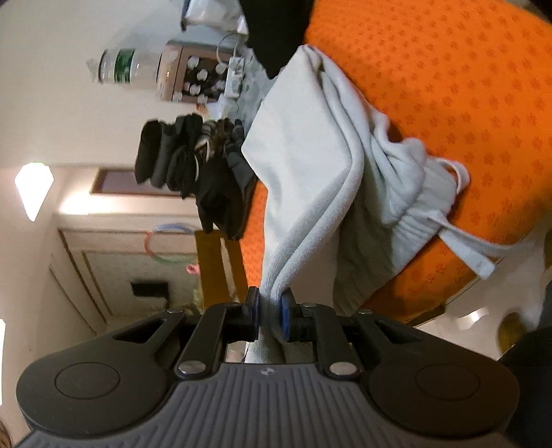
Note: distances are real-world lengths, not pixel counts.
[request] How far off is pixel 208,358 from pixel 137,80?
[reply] about 1.306 m
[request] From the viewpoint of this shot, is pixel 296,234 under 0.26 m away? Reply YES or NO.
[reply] YES
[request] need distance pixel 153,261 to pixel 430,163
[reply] about 3.882 m
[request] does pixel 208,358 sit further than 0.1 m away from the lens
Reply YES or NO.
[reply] NO
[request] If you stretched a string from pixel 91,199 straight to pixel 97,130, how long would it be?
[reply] about 1.952 m
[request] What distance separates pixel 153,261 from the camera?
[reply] about 3.557 m
